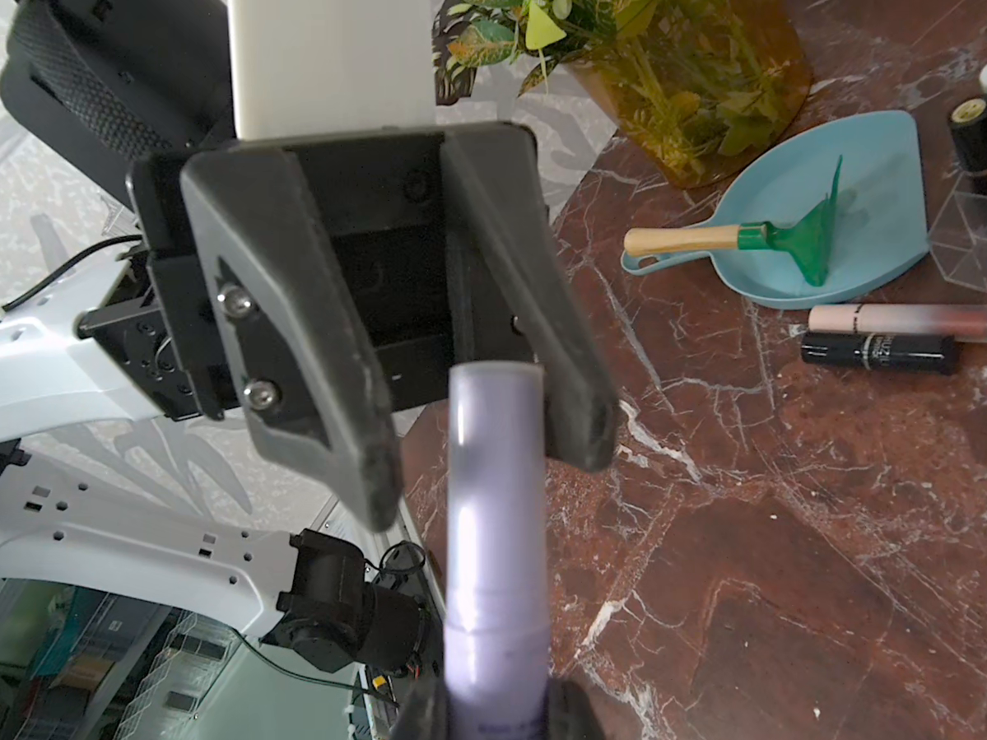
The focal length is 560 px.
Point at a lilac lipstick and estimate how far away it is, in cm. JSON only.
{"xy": [494, 528], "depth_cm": 8.8}
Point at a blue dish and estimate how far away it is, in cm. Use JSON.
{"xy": [875, 171], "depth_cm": 38.5}
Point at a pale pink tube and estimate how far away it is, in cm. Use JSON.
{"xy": [903, 320], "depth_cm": 31.5}
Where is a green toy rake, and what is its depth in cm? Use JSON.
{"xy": [798, 235], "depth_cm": 39.6}
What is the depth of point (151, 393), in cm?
24.3
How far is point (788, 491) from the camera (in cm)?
33.7
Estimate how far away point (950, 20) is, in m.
0.398
